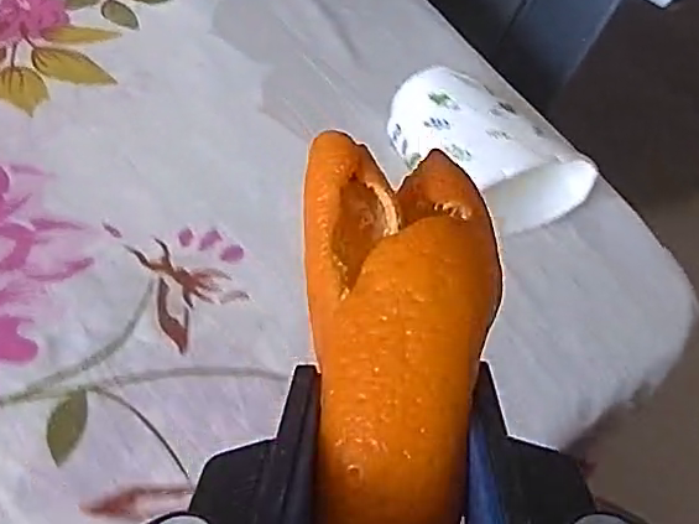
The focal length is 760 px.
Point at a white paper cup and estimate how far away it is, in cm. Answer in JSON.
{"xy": [520, 164], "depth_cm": 32.3}
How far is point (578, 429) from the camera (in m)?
0.30
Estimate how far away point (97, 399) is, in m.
0.23
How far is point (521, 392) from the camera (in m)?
0.29
